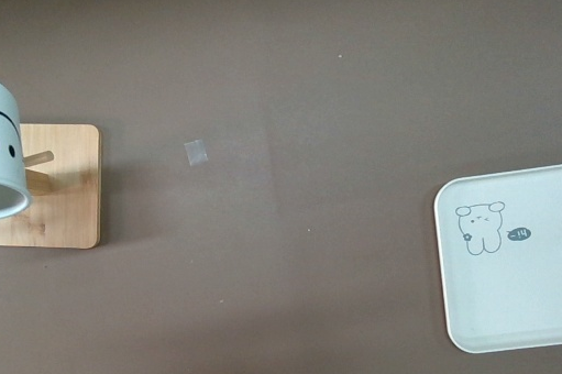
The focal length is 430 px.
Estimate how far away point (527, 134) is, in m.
0.520
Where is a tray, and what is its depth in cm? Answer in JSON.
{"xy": [503, 224], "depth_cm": 52.5}
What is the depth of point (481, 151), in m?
0.524
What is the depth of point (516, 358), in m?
0.533
